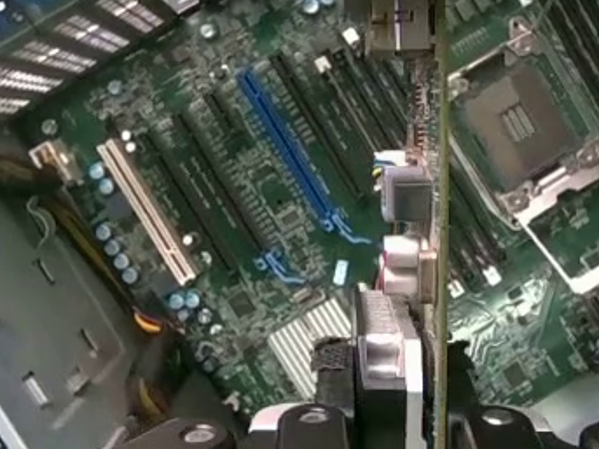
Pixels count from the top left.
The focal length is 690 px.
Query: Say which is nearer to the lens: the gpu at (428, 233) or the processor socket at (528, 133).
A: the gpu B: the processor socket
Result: A: the gpu
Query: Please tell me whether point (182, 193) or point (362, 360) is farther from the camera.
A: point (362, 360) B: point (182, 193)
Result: B: point (182, 193)
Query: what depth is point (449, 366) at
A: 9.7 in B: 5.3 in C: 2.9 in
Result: B: 5.3 in
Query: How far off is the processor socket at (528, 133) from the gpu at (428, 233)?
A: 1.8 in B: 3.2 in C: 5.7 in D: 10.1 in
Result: D: 10.1 in
